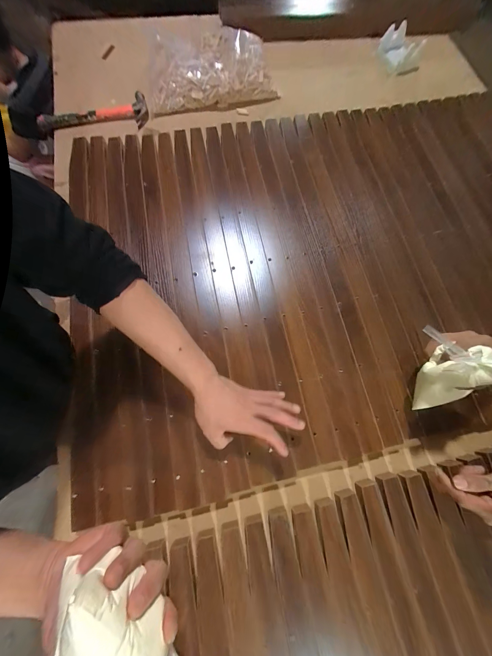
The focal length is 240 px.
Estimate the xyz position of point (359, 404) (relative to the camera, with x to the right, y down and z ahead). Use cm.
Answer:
(20.2, 13.6, 43.7)

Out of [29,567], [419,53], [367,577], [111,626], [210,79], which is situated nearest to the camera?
[111,626]

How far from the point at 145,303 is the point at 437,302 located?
0.57 m

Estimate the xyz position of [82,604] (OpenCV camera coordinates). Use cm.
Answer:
(-12.5, 21.0, 18.6)

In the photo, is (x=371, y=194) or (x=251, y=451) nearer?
(x=251, y=451)

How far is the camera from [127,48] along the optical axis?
664 millimetres

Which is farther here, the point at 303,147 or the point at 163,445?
the point at 303,147

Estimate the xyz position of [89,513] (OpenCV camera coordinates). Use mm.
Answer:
(-235, 279, 369)

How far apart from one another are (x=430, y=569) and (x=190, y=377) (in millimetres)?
466

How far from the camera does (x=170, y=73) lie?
2.103 feet

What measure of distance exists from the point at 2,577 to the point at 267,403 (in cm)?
35.2

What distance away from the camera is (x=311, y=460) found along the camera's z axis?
418 millimetres

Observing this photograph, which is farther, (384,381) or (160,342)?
(384,381)

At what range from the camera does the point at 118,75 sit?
25.97 inches

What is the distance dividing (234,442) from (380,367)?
1.024ft

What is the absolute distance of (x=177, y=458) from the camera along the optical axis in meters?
0.41

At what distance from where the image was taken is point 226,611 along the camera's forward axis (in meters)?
0.35

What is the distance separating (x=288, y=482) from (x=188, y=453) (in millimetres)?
178

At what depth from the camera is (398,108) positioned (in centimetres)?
65.0

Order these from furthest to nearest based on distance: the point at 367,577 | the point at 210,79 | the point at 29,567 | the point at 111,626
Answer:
the point at 210,79
the point at 367,577
the point at 29,567
the point at 111,626

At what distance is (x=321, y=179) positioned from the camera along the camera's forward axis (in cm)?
62.9

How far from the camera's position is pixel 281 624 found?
0.34 meters

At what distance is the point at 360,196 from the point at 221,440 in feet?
2.40
